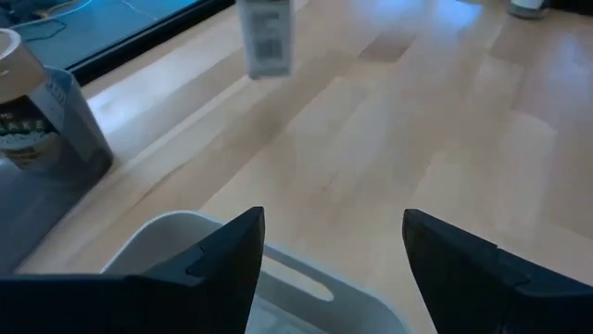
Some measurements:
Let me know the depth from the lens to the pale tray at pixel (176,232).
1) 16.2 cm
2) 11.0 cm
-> 1) 16.2 cm
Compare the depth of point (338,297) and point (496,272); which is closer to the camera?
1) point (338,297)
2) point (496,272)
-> 2) point (496,272)
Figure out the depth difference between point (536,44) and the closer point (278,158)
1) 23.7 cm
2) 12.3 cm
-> 2) 12.3 cm
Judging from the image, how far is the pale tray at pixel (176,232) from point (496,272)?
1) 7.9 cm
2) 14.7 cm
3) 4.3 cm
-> 2) 14.7 cm
